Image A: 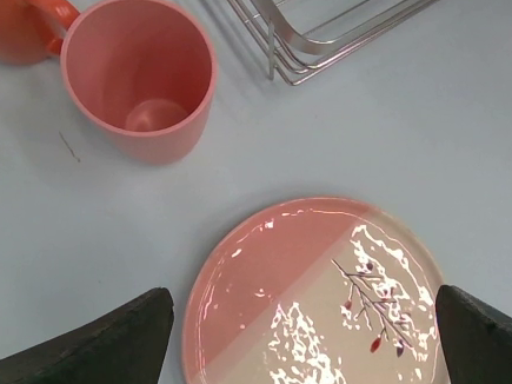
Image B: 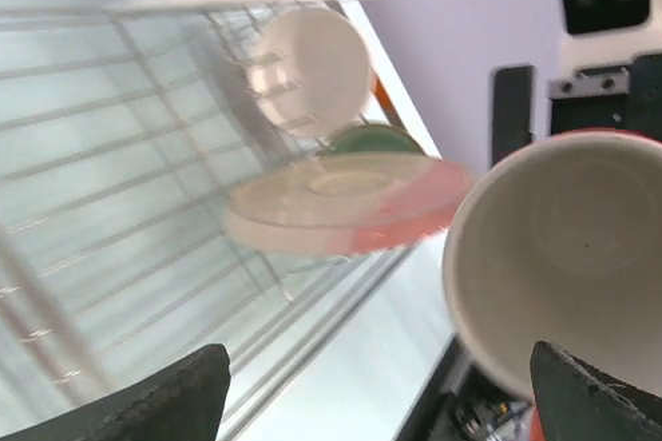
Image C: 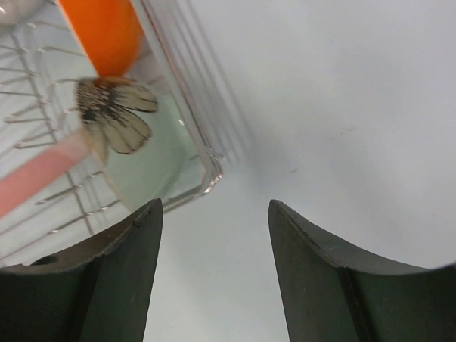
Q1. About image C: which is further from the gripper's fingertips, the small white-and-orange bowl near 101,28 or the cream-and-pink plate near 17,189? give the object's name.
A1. the small white-and-orange bowl

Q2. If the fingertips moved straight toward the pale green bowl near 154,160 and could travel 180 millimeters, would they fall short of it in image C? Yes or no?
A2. no

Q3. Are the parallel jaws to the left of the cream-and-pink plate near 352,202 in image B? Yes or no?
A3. no

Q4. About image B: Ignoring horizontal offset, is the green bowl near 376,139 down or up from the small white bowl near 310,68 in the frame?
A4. down

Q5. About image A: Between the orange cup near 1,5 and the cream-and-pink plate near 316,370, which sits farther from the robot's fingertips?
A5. the orange cup

